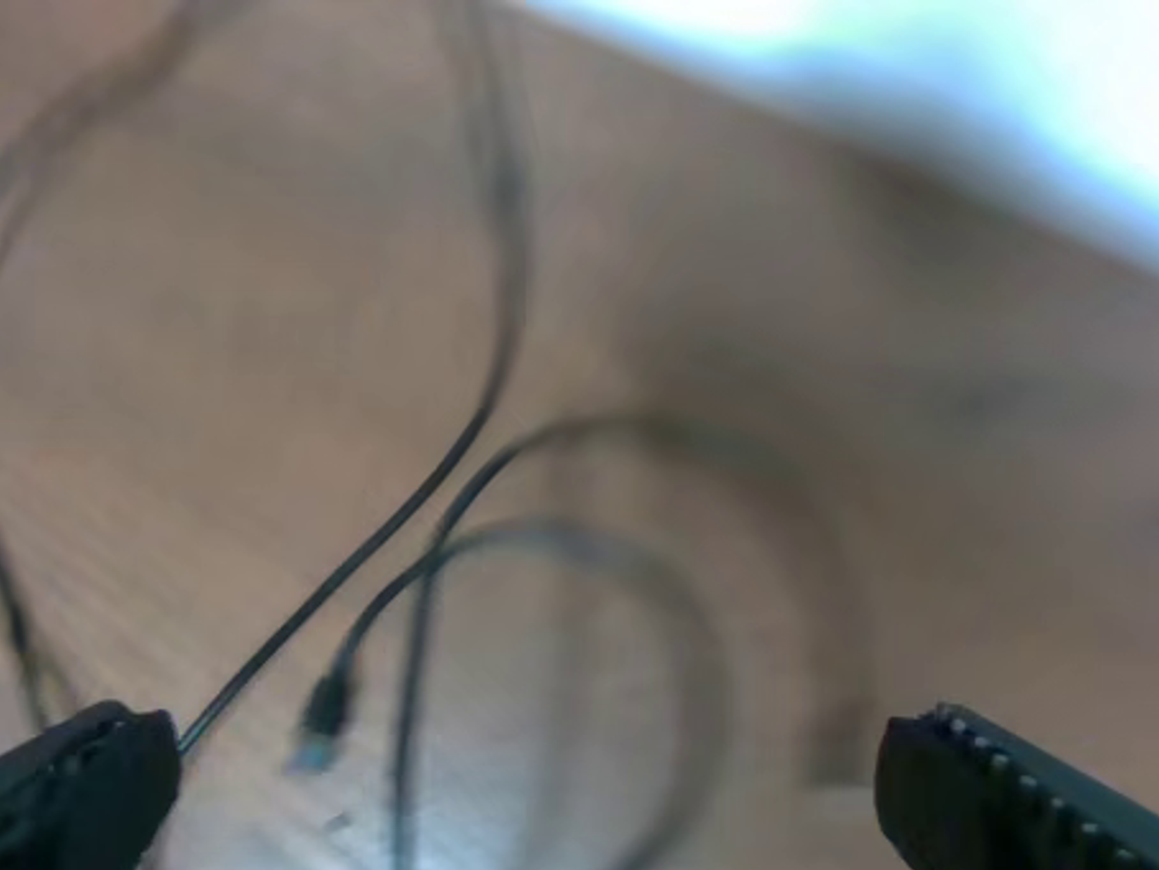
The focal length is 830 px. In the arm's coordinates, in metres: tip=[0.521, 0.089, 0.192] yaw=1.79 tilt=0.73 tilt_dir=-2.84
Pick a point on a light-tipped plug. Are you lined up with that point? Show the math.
Light-tipped plug: pixel (325, 718)
Going straight down, the gripper lands at: (568, 713)
Gap right in the picture ~ -0.086 m
Gap up in the picture ~ -0.003 m
Picture right, in the arm's axes = (cos(yaw), sin(yaw)) = (cos(1.79), sin(1.79)) = (-0.217, 0.976)
Picture up, in the arm's axes = (-sin(yaw), cos(yaw)) = (-0.976, -0.217)
Move = gap right * picture right + gap up * picture up = -0.086 * (-0.217, 0.976) + (-0.003) * (-0.976, -0.217) = (0.022, -0.083) m
New position = tip + move = (0.521, 0.089) + (0.022, -0.083) = (0.543, 0.006) m
Distance to move = sqrt(0.022**2 + (-0.083)**2) = 0.086 m
Lined up (within 0.02 m)? 0.086 >= 0.02, so no
